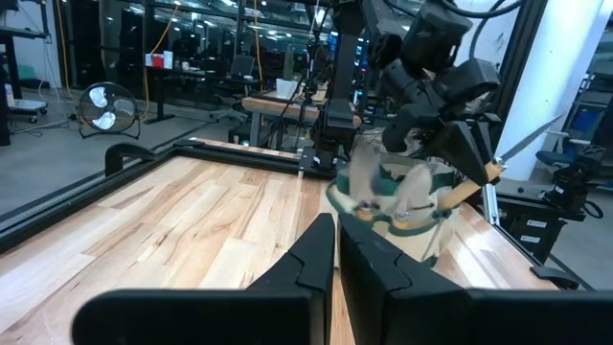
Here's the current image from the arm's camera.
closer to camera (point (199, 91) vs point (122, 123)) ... Point (122, 123)
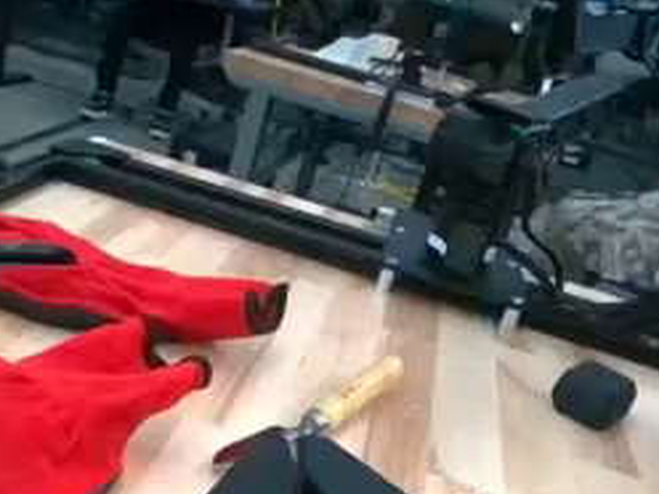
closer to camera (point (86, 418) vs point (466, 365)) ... Point (86, 418)
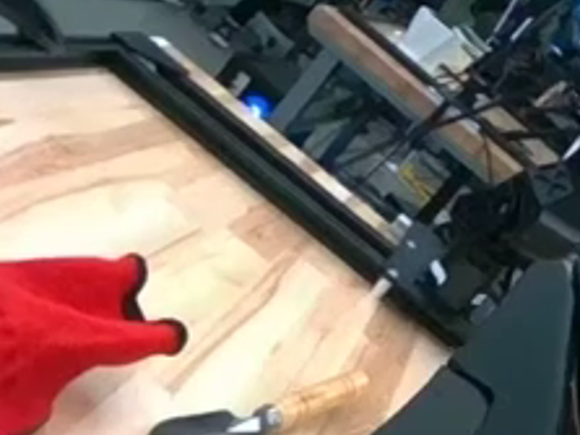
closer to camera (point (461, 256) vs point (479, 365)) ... Point (479, 365)
